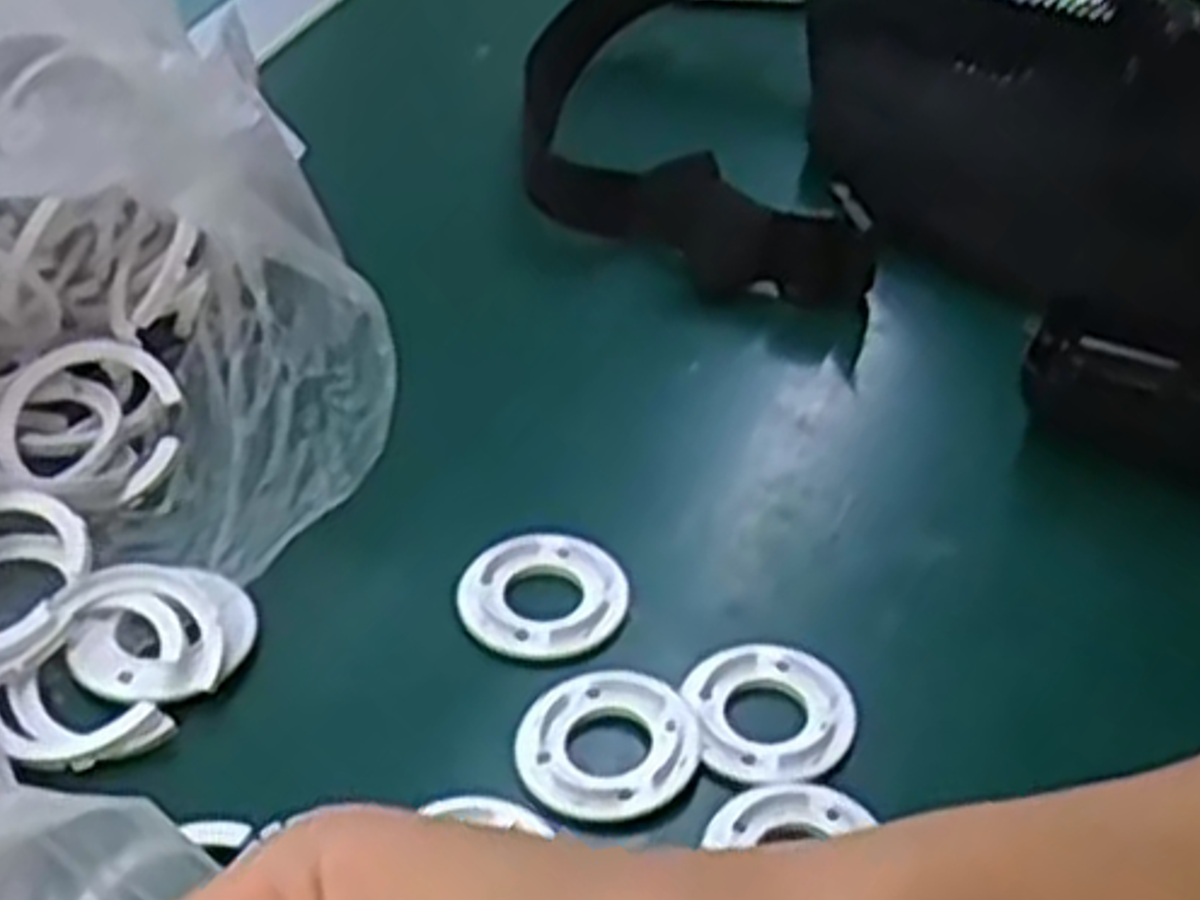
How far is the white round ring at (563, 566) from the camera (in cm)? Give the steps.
Edges: (454, 598), (630, 597)
Real span ≈ 4.7 cm
Span in pixels = √((630 - 454)² + (598 - 597)²) = 176 px
Focal length ≈ 1580 px
Depth = focal length · real span / span in pixels = 1580 · 4.7 / 176 = 42.2 cm
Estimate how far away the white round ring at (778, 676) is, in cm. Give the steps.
Edges: (687, 704), (856, 704)
Real span ≈ 4.3 cm
Span in pixels = 856 - 687 = 169 px
Depth = focal length · real span / span in pixels = 1580 · 4.3 / 169 = 40.2 cm
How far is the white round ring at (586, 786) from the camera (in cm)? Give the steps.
Edges: (513, 748), (700, 748)
Real span ≈ 4.6 cm
Span in pixels = 700 - 513 = 187 px
Depth = focal length · real span / span in pixels = 1580 · 4.6 / 187 = 38.9 cm
